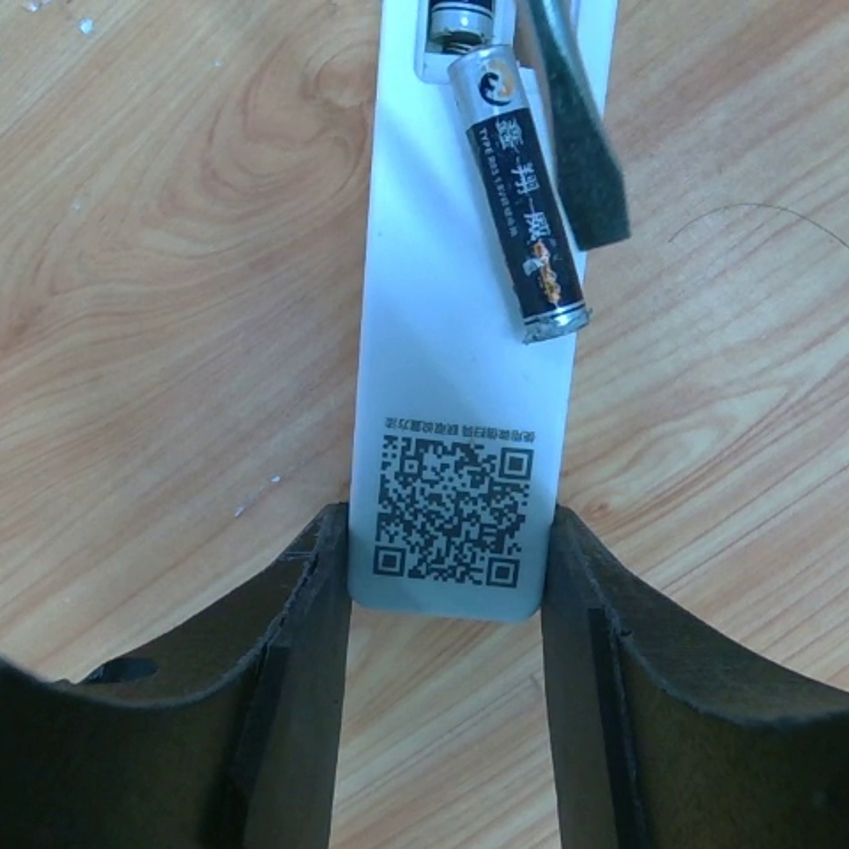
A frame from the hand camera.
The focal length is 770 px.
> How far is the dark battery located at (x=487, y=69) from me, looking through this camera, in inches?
Close to 4.5 in.
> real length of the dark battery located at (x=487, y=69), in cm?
It measures roughly 4.4 cm.
